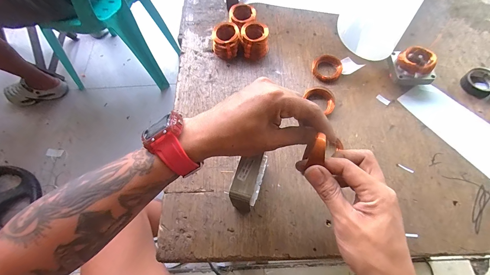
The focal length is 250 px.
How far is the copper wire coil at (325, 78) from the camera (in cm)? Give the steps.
Endpoints: (311, 68), (342, 68)
Physical size: about 5.5 cm
Size in the image = 342 - 311 = 31 px
Distance = focal length * physical size / size in the image = 250 * 5.5 / 31 = 44.4 cm
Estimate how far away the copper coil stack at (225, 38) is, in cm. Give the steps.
Endpoints: (225, 21), (225, 60)
Physical size: about 7.3 cm
Size in the image = 60 - 21 = 39 px
Distance = focal length * physical size / size in the image = 250 * 7.3 / 39 = 46.8 cm
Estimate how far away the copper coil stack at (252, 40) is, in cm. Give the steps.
Endpoints: (254, 21), (254, 60)
Physical size: about 7.4 cm
Size in the image = 60 - 21 = 39 px
Distance = focal length * physical size / size in the image = 250 * 7.4 / 39 = 47.4 cm
